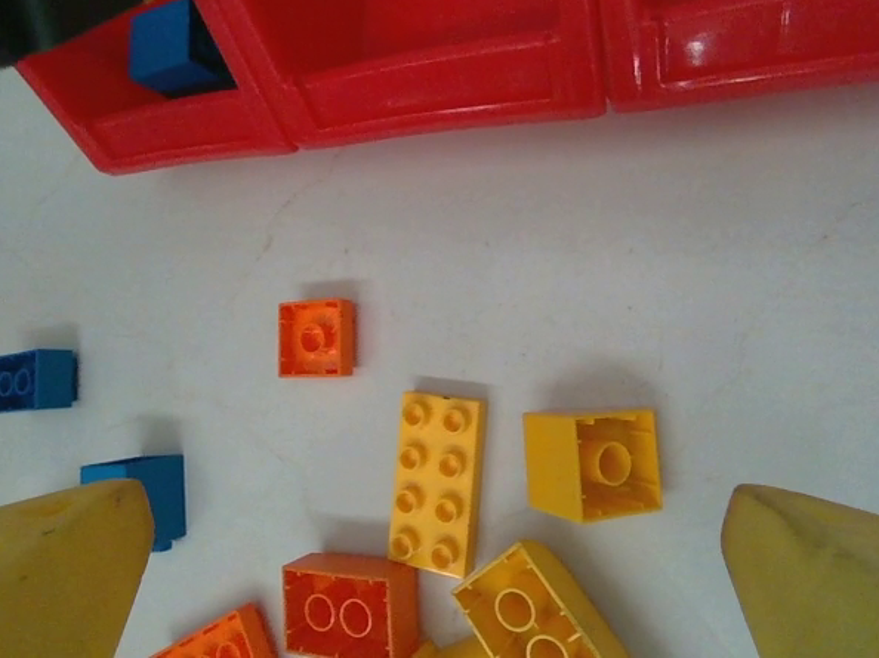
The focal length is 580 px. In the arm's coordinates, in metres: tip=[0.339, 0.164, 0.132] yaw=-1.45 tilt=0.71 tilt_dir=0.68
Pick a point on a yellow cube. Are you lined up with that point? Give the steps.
Yellow cube: pixel (594, 463)
Spot straight below the gripper: (561, 448)
Error right in the picture ≈ 0.010 m
Error up in the picture ≈ -0.004 m
Picture right, in the arm's axes = (cos(yaw), sin(yaw)) = (cos(-1.45), sin(-1.45)) = (0.121, -0.993)
Picture up, in the arm's axes = (-sin(yaw), cos(yaw)) = (0.993, 0.121)
Move = error right × picture right + error up × picture up = 0.010 × (0.121, -0.993) + (-0.004) × (0.993, 0.121) = (-0.003, -0.010) m
Target = tip + move = (0.339, 0.164) + (-0.003, -0.010) = (0.336, 0.154) m
Distance to move = √((-0.003)² + (-0.010)²) = 0.010 m
Lined up (within 0.02 m)? 0.010 < 0.02, so yes
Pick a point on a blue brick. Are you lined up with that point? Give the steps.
Blue brick: pixel (178, 48)
Spot straight below the gripper: (561, 448)
Error right in the picture ≈ -0.166 m
Error up in the picture ≈ 0.167 m
Picture right, in the arm's axes = (cos(yaw), sin(yaw)) = (cos(-1.45), sin(-1.45)) = (0.121, -0.993)
Picture up, in the arm's axes = (-sin(yaw), cos(yaw)) = (0.993, 0.121)
Move = error right × picture right + error up × picture up = -0.166 × (0.121, -0.993) + 0.167 × (0.993, 0.121) = (0.146, 0.185) m
Target = tip + move = (0.339, 0.164) + (0.146, 0.185) = (0.485, 0.349) m
Distance to move = √(0.146² + 0.185²) = 0.236 m
Lined up (within 0.02 m)? 0.236 ≥ 0.02, so no
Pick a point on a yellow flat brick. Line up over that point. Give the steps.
Yellow flat brick: pixel (440, 482)
Spot straight below the gripper: (561, 448)
Error right in the picture ≈ -0.048 m
Error up in the picture ≈ -0.016 m
Picture right, in the arm's axes = (cos(yaw), sin(yaw)) = (cos(-1.45), sin(-1.45)) = (0.121, -0.993)
Picture up, in the arm's axes = (-sin(yaw), cos(yaw)) = (0.993, 0.121)
Move = error right × picture right + error up × picture up = -0.048 × (0.121, -0.993) + (-0.016) × (0.993, 0.121) = (-0.022, 0.046) m
Target = tip + move = (0.339, 0.164) + (-0.022, 0.046) = (0.317, 0.210) m
Distance to move = √((-0.022)² + 0.046²) = 0.051 m
Lined up to begin with (within 0.02 m)? 0.051 ≥ 0.02, so no
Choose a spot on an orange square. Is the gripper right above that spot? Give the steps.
Orange square: pixel (317, 336)
Spot straight below the gripper: (561, 448)
Error right in the picture ≈ -0.106 m
Error up in the picture ≈ 0.038 m
Picture right, in the arm's axes = (cos(yaw), sin(yaw)) = (cos(-1.45), sin(-1.45)) = (0.121, -0.993)
Picture up, in the arm's axes = (-sin(yaw), cos(yaw)) = (0.993, 0.121)
Move = error right × picture right + error up × picture up = -0.106 × (0.121, -0.993) + 0.038 × (0.993, 0.121) = (0.025, 0.110) m
Target = tip + move = (0.339, 0.164) + (0.025, 0.110) = (0.364, 0.274) m
Distance to move = √(0.025² + 0.110²) = 0.113 m
Lined up (within 0.02 m)? 0.113 ≥ 0.02, so no
